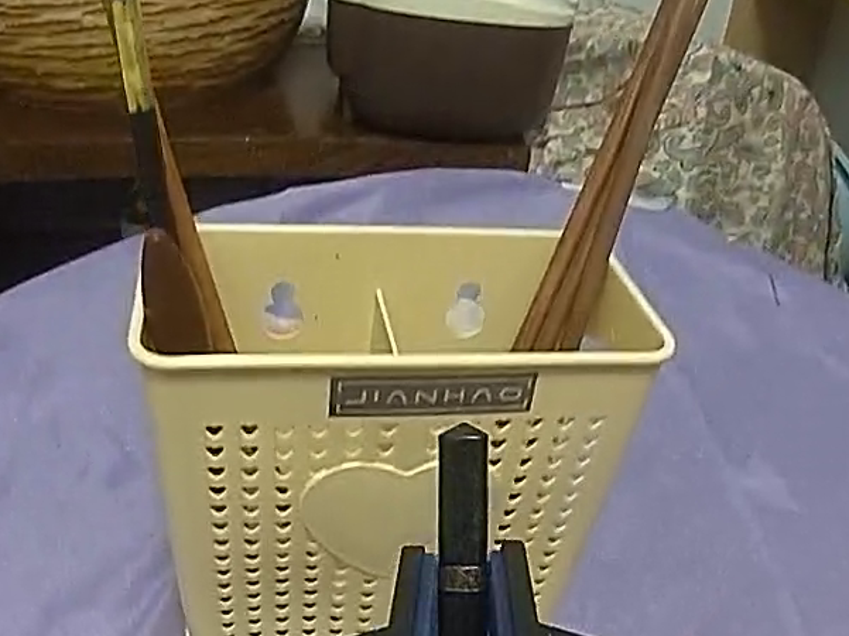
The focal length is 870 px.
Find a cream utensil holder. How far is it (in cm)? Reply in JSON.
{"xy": [399, 477], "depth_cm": 22.9}
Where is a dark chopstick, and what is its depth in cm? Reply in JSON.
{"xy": [462, 519], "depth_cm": 12.2}
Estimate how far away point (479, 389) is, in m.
0.217
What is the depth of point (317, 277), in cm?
26.5
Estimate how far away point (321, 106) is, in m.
0.825
